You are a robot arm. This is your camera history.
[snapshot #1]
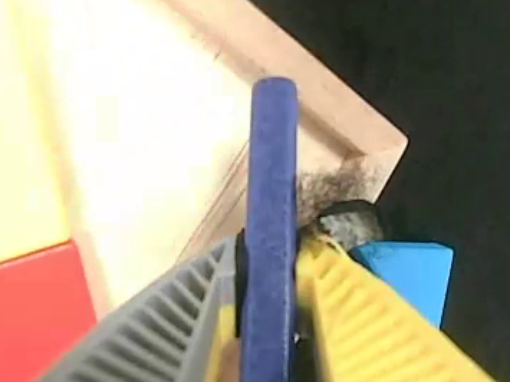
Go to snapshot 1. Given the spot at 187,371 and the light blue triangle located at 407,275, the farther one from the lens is the light blue triangle located at 407,275.
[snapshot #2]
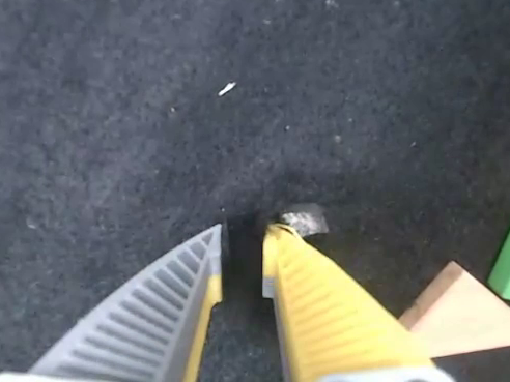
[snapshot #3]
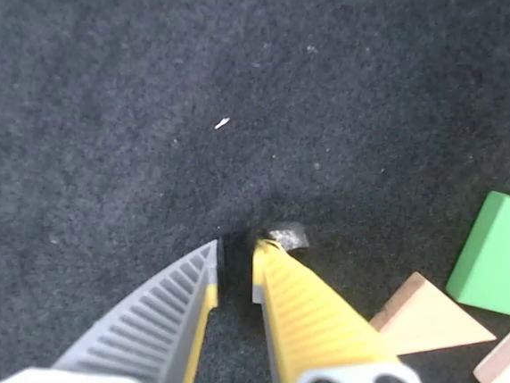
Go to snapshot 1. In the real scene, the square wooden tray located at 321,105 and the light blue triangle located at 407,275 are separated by 2.2 inches, point to point.
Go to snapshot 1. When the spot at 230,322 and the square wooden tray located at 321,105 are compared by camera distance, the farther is the square wooden tray located at 321,105.
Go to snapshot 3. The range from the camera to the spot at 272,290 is 4.0 inches.
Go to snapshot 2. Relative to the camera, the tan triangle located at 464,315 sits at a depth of 5.1 inches.
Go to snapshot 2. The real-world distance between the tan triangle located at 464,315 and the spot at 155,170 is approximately 3.6 inches.
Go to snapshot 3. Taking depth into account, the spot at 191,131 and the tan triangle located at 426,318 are 3.6 inches apart.
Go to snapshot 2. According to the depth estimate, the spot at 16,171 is 4.6 inches from the camera.
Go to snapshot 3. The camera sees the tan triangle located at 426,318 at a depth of 5.1 inches.
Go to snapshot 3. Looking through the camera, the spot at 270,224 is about 4.9 inches away.
